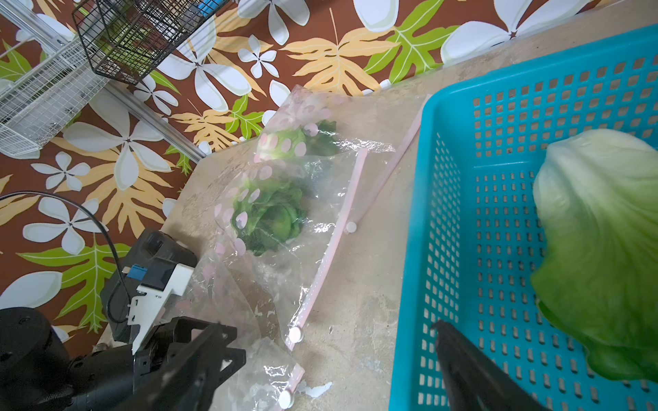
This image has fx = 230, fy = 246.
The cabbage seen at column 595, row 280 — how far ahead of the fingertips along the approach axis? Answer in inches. ~2.2 in
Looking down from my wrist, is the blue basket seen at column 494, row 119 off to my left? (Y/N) N
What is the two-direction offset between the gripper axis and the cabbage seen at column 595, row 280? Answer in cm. Right 17.9 cm, down 2.3 cm
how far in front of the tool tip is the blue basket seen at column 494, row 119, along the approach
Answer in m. ~0.216 m
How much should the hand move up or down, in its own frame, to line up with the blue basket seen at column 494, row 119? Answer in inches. Up 2.1 in
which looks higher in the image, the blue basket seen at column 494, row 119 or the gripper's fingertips The blue basket seen at column 494, row 119
